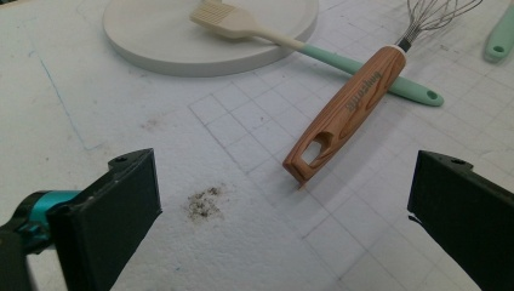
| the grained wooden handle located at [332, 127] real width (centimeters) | 2.1 |
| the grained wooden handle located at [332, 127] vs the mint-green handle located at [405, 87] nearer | grained wooden handle |
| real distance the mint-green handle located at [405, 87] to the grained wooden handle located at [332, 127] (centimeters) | 8.2 |
